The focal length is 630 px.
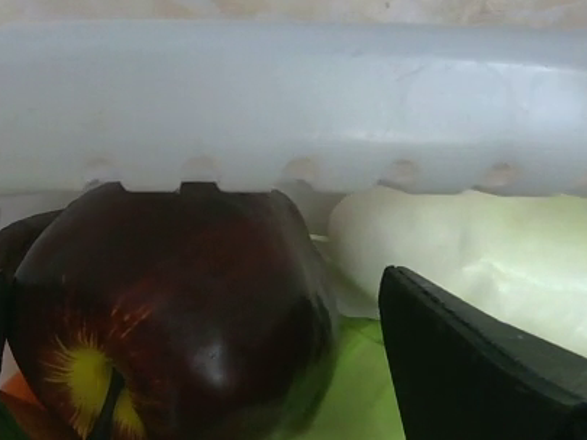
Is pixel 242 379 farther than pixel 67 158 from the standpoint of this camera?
Yes

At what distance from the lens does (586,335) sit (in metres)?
0.187

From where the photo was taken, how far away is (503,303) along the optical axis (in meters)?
0.182

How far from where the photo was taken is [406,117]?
74 millimetres

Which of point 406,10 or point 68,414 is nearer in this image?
point 68,414

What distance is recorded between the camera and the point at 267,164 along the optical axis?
0.074 meters

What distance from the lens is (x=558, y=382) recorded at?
0.088m

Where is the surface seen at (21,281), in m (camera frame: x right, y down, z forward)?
(-0.060, 0.014, 0.130)

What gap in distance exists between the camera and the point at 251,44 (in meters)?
0.070

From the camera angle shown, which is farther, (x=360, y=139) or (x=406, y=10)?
(x=406, y=10)

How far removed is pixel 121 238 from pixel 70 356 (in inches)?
1.07

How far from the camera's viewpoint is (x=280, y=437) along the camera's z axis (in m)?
0.160

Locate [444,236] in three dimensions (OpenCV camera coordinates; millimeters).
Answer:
(41, 4, 181)

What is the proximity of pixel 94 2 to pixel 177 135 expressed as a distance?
155mm

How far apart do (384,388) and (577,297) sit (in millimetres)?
60

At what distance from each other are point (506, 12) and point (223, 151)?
0.181 metres

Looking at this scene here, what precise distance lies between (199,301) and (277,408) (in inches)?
1.21

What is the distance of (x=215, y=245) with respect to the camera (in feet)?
0.419

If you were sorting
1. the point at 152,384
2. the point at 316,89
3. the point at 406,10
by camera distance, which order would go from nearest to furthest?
the point at 316,89, the point at 152,384, the point at 406,10

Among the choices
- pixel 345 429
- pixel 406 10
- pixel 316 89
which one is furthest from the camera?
pixel 406 10

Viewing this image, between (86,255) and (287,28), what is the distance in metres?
0.073

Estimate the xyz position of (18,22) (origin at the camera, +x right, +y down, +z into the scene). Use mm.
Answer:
(-93, -67, 199)

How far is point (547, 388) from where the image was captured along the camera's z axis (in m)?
0.086
